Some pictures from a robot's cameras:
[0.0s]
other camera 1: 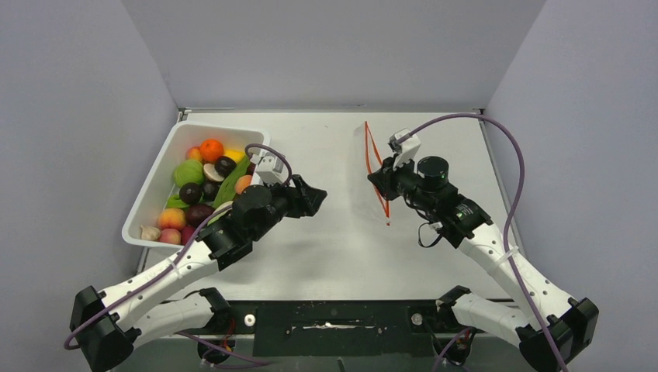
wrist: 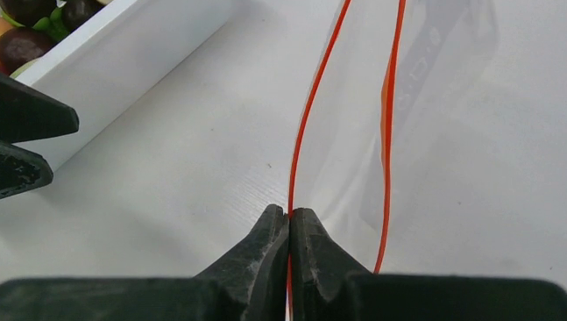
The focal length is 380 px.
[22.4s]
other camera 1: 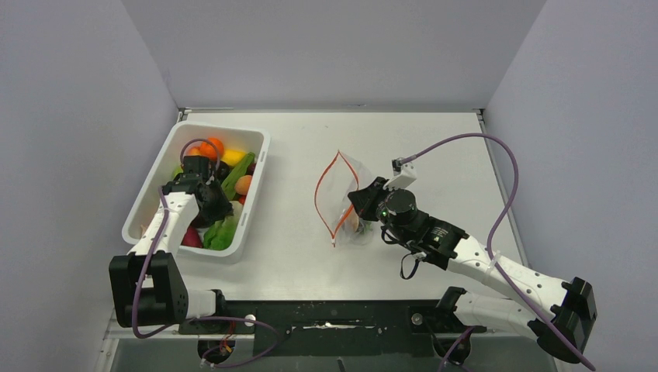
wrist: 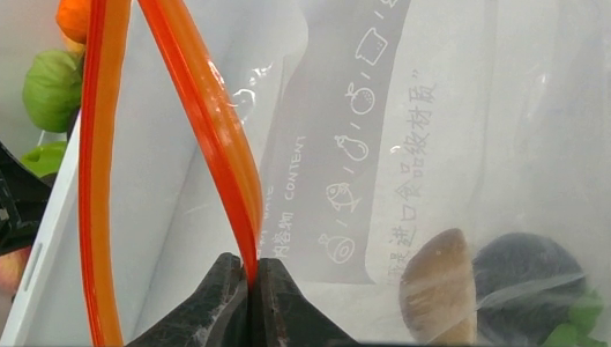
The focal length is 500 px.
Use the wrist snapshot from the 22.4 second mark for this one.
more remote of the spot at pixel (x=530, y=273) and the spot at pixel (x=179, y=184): The spot at pixel (x=179, y=184).
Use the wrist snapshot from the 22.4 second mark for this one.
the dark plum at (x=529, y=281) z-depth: 32 cm.
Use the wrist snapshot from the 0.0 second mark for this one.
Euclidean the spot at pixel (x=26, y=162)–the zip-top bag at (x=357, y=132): 34 cm.
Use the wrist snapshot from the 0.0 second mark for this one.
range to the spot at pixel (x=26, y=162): 17 cm.
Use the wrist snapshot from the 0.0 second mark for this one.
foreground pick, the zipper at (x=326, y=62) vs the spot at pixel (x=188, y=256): The spot at pixel (x=188, y=256).
